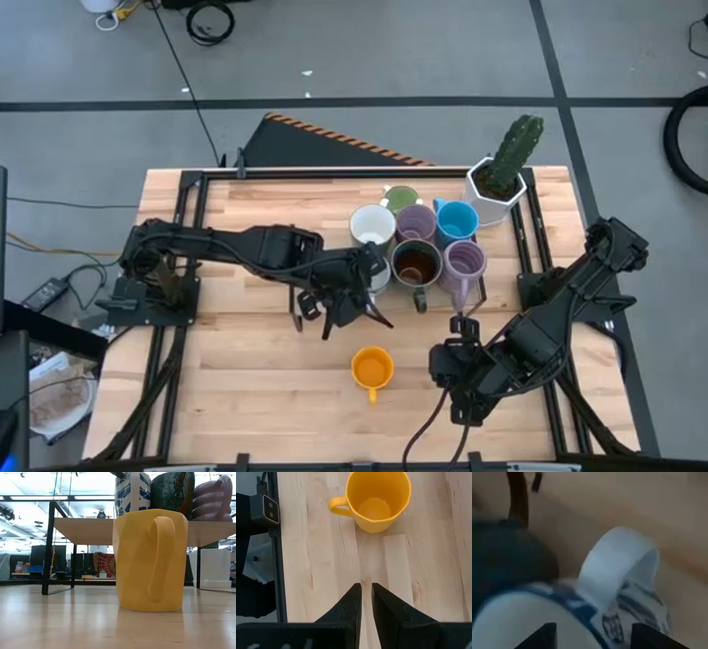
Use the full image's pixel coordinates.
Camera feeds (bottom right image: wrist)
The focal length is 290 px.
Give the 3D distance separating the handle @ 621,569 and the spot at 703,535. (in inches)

About 8.7 inches

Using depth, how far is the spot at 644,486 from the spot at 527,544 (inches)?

About 7.7 inches

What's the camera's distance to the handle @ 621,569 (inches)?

About 4.7 inches

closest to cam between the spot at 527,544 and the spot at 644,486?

The spot at 527,544

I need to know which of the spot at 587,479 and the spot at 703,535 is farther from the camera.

The spot at 587,479

